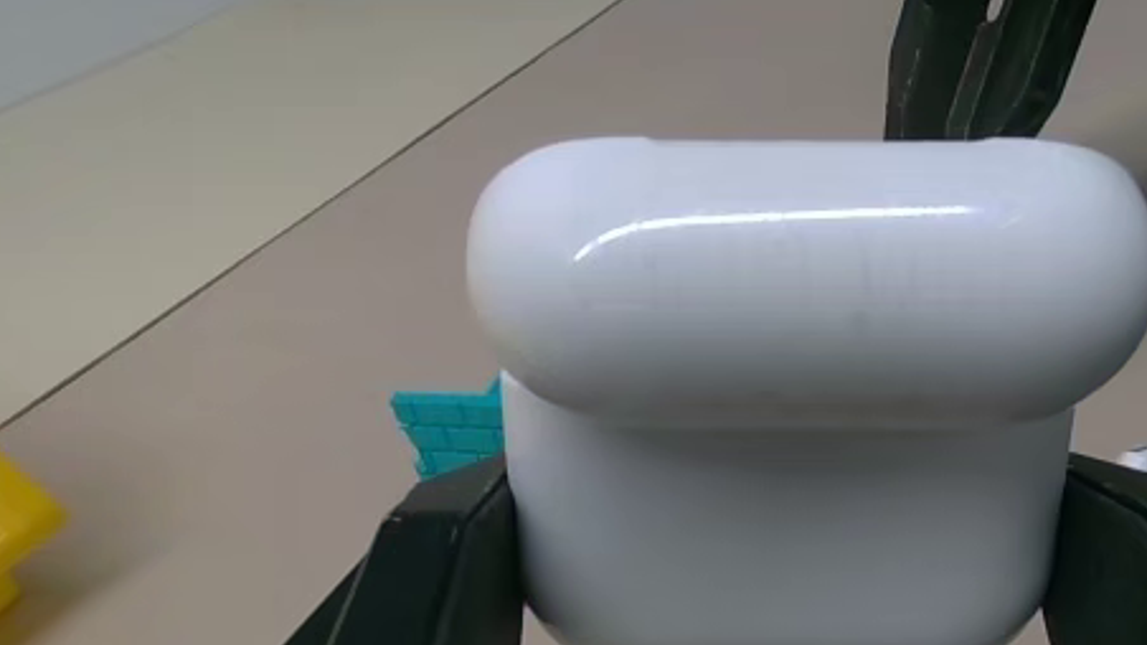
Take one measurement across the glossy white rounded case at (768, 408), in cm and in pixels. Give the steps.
True size ≈ 4.5 cm
Opposite edges: (503, 408), (1072, 408)
Size in pixels = 1072 - 503 = 569 px
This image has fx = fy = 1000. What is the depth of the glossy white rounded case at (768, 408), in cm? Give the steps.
Distance from the camera = focal length · true size / size in pixels = 1000 · 4.5 / 569 = 7.9 cm
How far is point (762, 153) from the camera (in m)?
0.071
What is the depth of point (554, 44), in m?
0.623
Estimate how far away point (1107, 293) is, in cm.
6.8
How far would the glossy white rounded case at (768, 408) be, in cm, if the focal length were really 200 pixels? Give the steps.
Distance from the camera = focal length · true size / size in pixels = 200 · 4.5 / 569 = 1.6 cm
